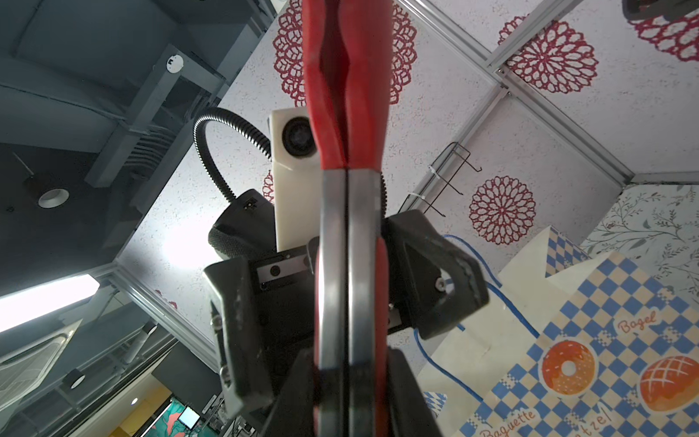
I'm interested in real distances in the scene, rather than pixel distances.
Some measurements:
distance the point at [19, 134] to the point at [591, 229] = 304.5 cm
the point at [508, 211] distance to camera = 76.2 cm
measured depth of the point at [591, 229] = 74.9 cm
more distant of the point at [603, 289] / the point at [507, 219] = The point at [507, 219]
